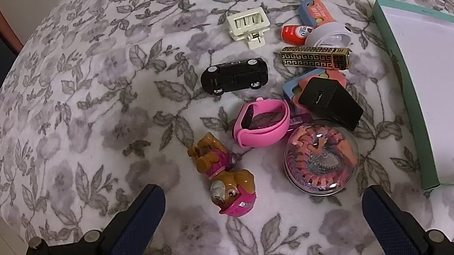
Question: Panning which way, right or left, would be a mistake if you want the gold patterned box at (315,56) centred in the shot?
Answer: left

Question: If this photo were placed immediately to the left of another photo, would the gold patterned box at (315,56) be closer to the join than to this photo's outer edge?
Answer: yes

